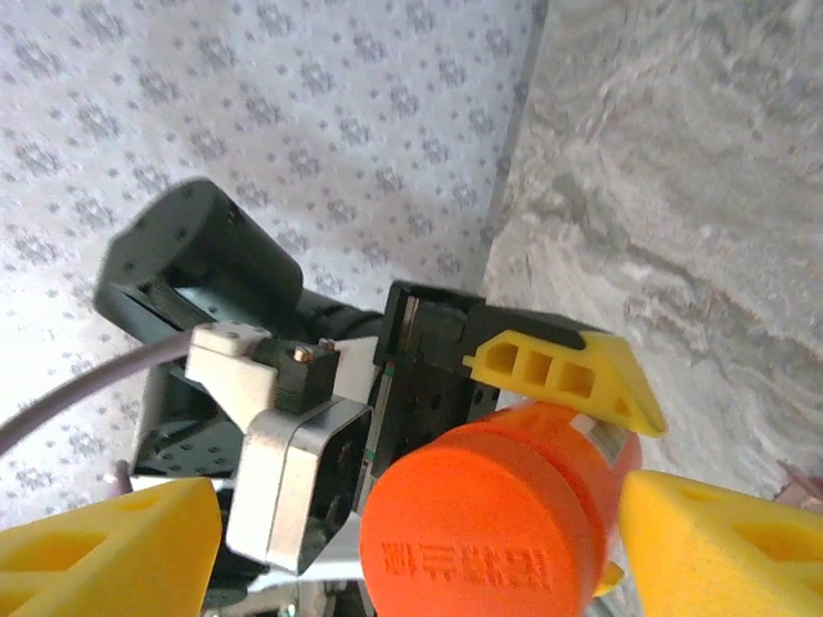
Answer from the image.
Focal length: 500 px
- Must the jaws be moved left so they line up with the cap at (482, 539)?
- Nope.
